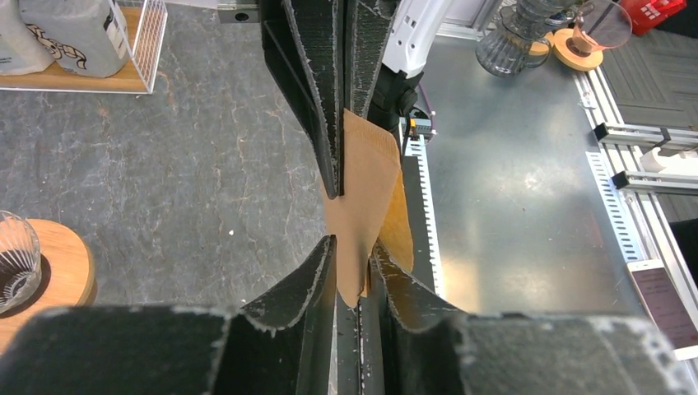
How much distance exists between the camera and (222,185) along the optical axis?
21.13 inches

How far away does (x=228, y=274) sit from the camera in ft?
1.585

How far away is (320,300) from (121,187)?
0.540 meters

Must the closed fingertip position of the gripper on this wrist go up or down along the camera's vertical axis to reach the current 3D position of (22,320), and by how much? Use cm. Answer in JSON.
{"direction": "down", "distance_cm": 8.4}

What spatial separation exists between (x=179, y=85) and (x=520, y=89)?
0.667 m

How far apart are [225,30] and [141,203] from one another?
37.4cm

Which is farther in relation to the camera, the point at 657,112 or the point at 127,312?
the point at 657,112

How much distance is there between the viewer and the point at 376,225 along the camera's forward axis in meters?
0.118

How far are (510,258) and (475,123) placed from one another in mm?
268

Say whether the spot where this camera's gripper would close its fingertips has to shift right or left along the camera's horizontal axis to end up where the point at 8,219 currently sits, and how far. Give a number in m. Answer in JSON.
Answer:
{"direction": "left", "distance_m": 0.294}

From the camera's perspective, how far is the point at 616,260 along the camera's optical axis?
0.603 m

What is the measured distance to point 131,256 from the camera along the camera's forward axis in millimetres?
471

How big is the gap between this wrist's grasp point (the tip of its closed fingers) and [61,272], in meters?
0.315

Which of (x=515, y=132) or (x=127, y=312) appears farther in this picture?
(x=515, y=132)

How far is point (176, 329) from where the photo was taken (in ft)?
0.105

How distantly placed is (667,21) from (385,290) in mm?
3453

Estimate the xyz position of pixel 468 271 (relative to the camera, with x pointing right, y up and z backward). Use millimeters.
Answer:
(175, -113, -546)

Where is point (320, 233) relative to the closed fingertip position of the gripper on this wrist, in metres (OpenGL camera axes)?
(-0.049, -0.034, -0.383)

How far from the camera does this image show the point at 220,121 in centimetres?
58.5

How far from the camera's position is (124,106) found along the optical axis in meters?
0.566

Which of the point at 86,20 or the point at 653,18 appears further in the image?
the point at 653,18

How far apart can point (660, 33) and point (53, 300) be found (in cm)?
349.1

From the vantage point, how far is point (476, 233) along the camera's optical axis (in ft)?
1.894

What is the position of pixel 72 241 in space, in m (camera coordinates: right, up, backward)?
(-0.265, -0.041, -0.330)

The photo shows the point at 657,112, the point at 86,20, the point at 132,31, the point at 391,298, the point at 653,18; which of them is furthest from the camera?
the point at 653,18

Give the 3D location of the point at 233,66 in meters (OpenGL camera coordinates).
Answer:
(-0.219, 0.239, -0.641)

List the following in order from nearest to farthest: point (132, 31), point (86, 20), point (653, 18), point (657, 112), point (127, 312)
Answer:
1. point (127, 312)
2. point (86, 20)
3. point (132, 31)
4. point (657, 112)
5. point (653, 18)
